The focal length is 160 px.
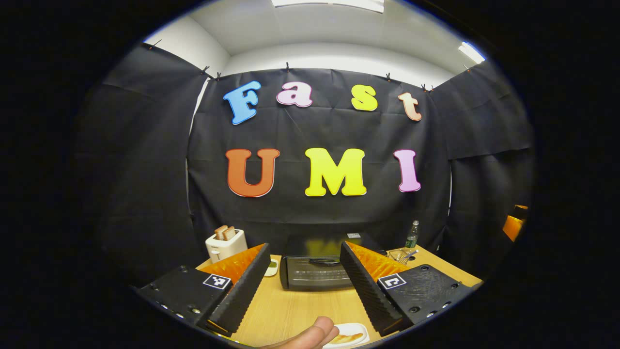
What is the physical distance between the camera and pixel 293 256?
380mm

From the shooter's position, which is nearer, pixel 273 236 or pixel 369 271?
pixel 369 271

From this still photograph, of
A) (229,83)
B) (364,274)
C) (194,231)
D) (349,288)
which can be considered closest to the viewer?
(364,274)

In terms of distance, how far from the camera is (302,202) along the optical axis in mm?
782

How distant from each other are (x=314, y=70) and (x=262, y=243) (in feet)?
4.25

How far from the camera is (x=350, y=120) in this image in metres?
0.83

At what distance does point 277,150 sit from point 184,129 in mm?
590

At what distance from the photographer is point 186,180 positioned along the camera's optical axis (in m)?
0.68

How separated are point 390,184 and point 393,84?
88.5 centimetres

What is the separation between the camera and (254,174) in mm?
780

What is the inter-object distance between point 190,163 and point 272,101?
2.098ft

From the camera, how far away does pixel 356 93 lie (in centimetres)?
84.7

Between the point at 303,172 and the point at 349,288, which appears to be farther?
the point at 303,172

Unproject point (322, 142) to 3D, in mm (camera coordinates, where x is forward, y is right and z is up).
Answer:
(820, 81, 219)

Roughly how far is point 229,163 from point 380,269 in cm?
85.3

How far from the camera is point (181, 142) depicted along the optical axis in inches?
24.74

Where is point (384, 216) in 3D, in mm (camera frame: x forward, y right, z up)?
(745, 422, -240)

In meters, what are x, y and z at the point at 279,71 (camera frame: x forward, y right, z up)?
(0.834, -0.201, 0.858)

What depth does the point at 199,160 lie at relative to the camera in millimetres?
711

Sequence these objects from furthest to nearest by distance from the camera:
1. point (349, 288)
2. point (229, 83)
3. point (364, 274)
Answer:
point (229, 83)
point (349, 288)
point (364, 274)

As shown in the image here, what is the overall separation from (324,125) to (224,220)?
2.690 ft

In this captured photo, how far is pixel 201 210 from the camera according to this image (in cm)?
71.8

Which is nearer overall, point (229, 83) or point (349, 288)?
point (349, 288)
